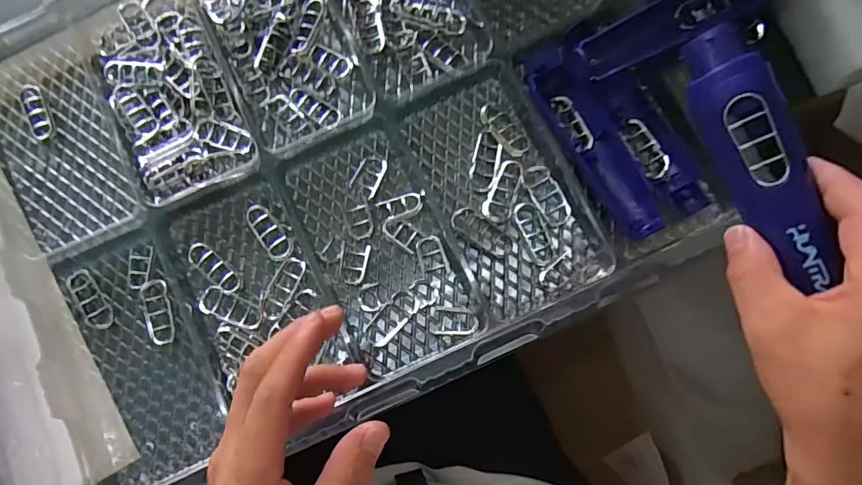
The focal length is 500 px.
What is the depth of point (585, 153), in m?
0.381
